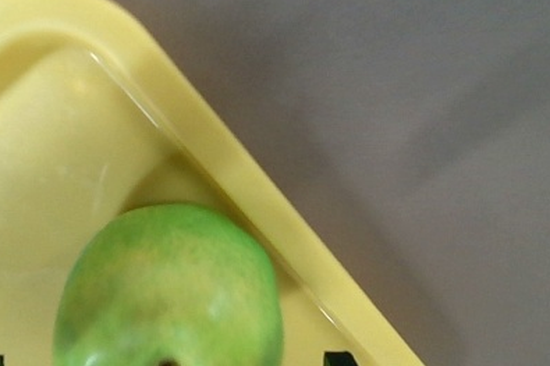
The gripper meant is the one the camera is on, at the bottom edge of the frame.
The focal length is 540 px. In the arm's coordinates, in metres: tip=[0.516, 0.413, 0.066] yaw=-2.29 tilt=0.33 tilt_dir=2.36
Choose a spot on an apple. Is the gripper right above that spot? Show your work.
Apple: at (167, 327)
Spot straight below the gripper: (165, 363)
Error right in the picture: about 0.002 m
Error up in the picture: about 0.015 m
Picture right, in the arm's axes = (cos(yaw), sin(yaw)) = (cos(-2.29), sin(-2.29)) = (-0.659, -0.752)
Picture up, in the arm's axes = (-sin(yaw), cos(yaw)) = (0.752, -0.659)
Move = error right * picture right + error up * picture up = 0.002 * (-0.659, -0.752) + 0.015 * (0.752, -0.659) = (0.010, -0.011) m
Goal = tip + move = (0.516, 0.413) + (0.010, -0.011) = (0.526, 0.402) m
Distance to move = sqrt(0.010^2 + (-0.011)^2) = 0.015 m
Lined up (within 0.02 m)? 0.015 < 0.02, so yes
